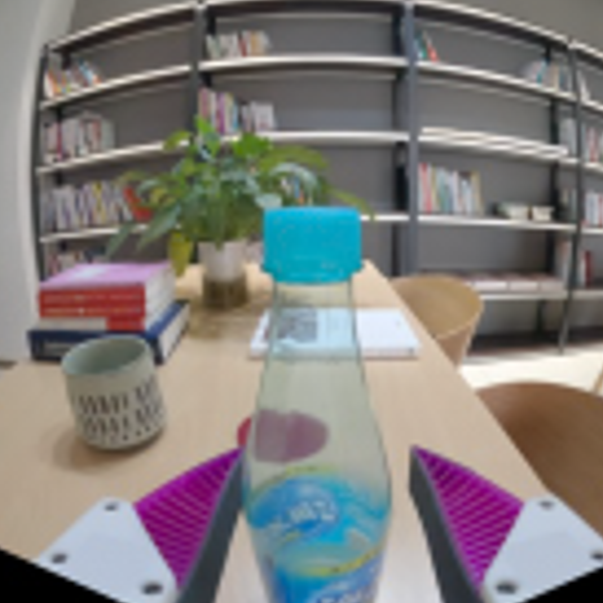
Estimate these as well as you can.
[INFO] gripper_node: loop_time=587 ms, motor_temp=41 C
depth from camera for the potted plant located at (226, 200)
about 613 millimeters

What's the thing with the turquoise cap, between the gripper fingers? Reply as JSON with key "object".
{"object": "bottle"}

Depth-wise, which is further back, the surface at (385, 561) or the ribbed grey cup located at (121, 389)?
the ribbed grey cup located at (121, 389)

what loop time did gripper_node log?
587 ms

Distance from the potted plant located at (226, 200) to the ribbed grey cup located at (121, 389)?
about 390 millimeters

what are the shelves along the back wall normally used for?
They're for storing and displaying books.

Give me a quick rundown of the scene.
A bottle stands between two purple-padded gripper fingers at a light wooden table. A cup, a stack of books and a leafy potted plant are also on the table. Behind it are chairs and tall dark shelves partly filled with books.

